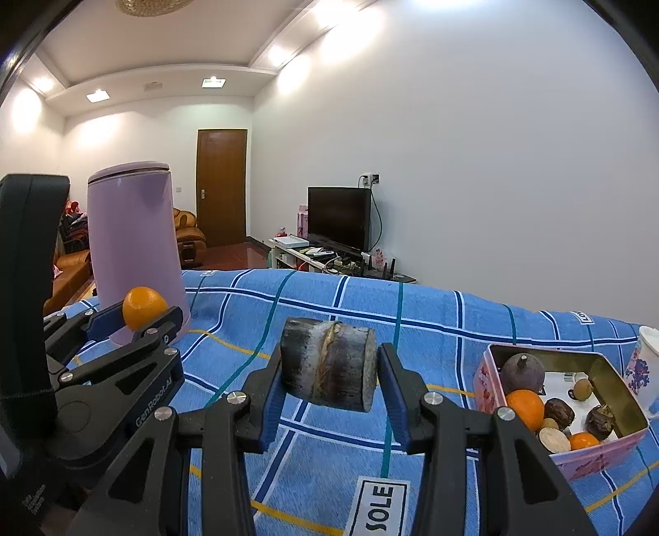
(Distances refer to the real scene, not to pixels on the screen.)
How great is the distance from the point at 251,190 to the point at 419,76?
344.6cm

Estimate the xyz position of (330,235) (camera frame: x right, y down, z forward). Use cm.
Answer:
(-1.2, -39.5, 203.1)

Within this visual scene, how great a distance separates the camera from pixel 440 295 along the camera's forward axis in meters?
0.303

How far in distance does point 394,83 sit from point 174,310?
1.936 meters

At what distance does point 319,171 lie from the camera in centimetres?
226.1

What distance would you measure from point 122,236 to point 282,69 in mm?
3852

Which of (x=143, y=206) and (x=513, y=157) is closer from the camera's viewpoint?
(x=143, y=206)

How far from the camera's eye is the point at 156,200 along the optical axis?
227 mm

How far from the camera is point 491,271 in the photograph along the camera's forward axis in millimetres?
1136

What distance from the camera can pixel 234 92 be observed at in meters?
3.197

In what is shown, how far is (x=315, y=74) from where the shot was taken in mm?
2016

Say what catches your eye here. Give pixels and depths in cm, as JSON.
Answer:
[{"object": "dark stubby chunk", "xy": [328, 369], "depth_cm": 9.0}, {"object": "round purple fruit", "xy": [522, 373], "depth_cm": 18.4}, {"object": "black TV", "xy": [339, 218], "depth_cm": 190.2}, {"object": "pink tin box", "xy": [486, 383], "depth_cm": 19.6}]

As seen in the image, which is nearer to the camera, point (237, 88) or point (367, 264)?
point (367, 264)

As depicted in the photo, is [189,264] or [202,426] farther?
[189,264]

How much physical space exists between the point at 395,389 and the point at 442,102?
1.645m

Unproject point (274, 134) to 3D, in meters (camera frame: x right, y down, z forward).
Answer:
(-0.789, -2.054, 2.977)

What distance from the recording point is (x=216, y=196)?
3808 mm

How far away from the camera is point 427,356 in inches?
10.48
